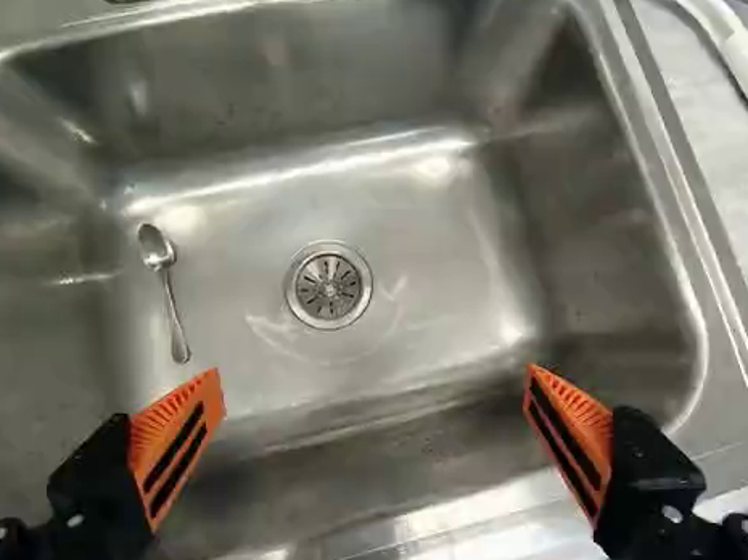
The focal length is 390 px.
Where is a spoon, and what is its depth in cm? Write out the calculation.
Position in the image: (156, 248)
Edges: (153, 225), (178, 363)
Size in pixels = √((178 - 153)² + (363 - 225)²) = 140 px
Real size ≈ 17.5 cm
Distance = focal length · real size / size in pixels = 390 · 17.5 / 140 = 48.8 cm
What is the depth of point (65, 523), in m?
0.100
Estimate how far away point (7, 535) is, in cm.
10.0
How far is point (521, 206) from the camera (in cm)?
48.3
